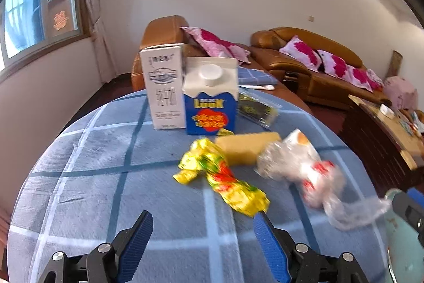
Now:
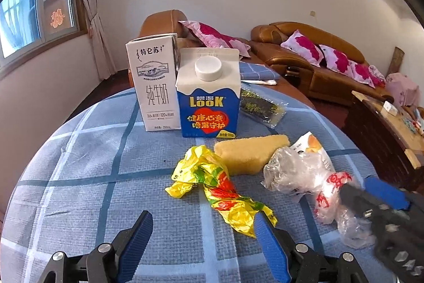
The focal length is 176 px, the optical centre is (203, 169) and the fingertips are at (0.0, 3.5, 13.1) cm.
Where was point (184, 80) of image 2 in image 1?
[189, 85]
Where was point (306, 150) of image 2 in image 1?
[294, 144]
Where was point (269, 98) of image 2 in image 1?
[264, 101]
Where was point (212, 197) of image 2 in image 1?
[214, 181]
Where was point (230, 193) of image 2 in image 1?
[229, 178]
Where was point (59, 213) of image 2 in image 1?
[73, 200]
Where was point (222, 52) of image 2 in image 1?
[223, 60]
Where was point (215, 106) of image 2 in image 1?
[216, 108]
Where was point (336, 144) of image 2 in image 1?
[325, 141]
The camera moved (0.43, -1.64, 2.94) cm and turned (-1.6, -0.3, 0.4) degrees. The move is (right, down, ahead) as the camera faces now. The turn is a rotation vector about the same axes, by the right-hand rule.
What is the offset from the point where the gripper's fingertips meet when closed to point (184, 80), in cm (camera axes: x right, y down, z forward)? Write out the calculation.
In image 1: (189, 85)
Lens distortion: too large to triangulate
Estimated depth ≈ 16.9 cm
Right of the camera ≈ -2.0 cm
Down from the camera ≈ -9.4 cm
Offset = (right, down, depth) − fingertips = (-2.0, -9.4, 16.9) − (0.0, 3.5, 13.1) = (-2.0, -12.9, 3.8) cm
Between the fingers? no
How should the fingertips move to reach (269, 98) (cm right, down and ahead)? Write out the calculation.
In image 1: (264, 101)
Lens distortion: too large to triangulate
Estimated depth ≈ 24.8 cm
Right of the camera ≈ 10.5 cm
Down from the camera ≈ -11.2 cm
Offset = (right, down, depth) − fingertips = (10.5, -11.2, 24.8) − (0.0, 3.5, 13.1) = (10.5, -14.7, 11.7) cm
Between the fingers? no
